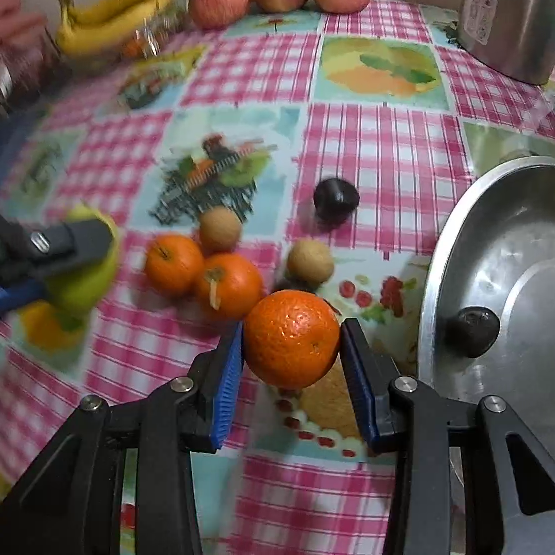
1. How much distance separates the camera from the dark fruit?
I'd estimate 130 mm.
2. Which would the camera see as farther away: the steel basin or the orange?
Farther: the steel basin
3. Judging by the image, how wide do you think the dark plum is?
My estimate is 28 mm.
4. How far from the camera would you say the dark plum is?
Close to 168 mm.
